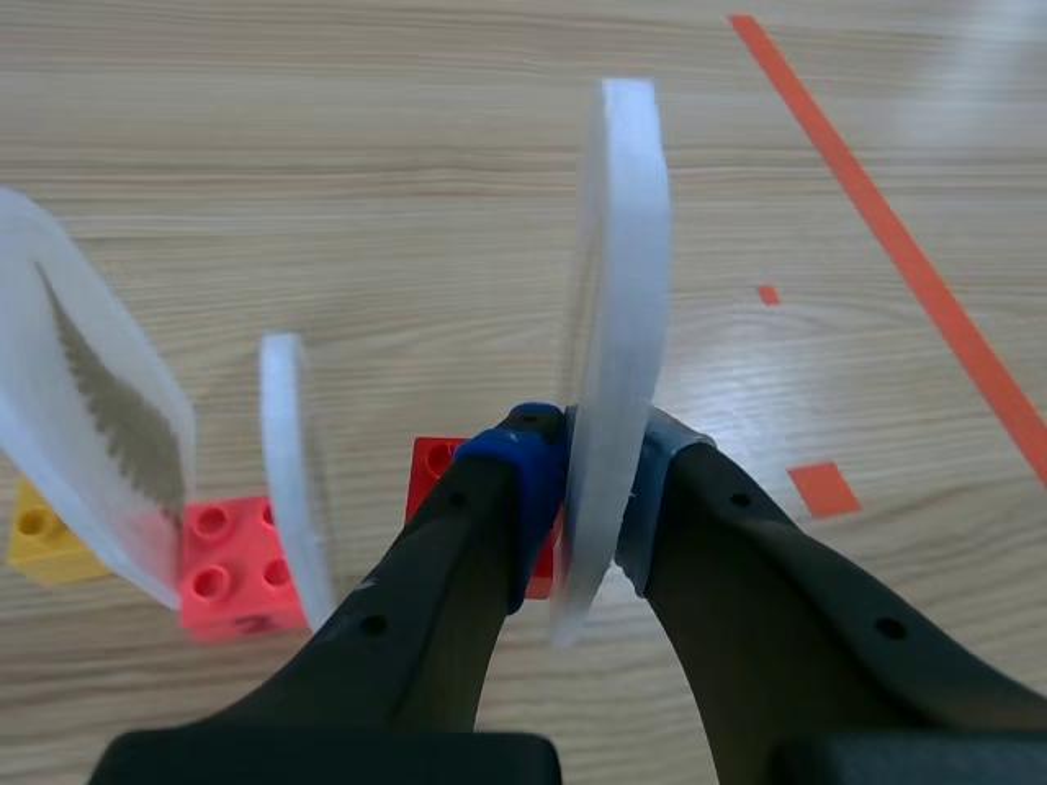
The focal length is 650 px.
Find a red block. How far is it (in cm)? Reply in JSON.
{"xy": [221, 569], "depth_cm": 15.6}
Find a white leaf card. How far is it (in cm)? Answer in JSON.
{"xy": [620, 295], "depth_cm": 8.6}
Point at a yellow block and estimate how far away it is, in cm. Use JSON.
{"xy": [48, 542], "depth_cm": 15.9}
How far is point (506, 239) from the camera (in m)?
0.271
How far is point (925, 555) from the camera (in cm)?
21.9
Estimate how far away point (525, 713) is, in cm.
17.5
